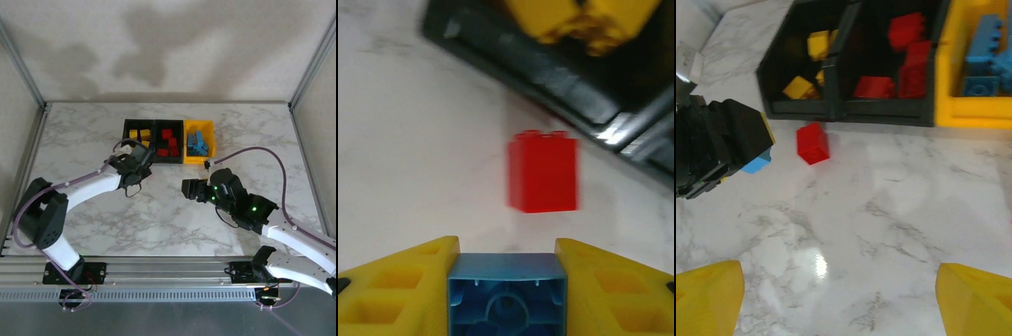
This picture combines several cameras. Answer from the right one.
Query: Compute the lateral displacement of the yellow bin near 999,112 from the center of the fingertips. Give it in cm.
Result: Right 14.3 cm.
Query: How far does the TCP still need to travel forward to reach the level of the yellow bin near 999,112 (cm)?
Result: ~17.8 cm.
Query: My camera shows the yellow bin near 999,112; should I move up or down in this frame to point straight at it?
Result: Up.
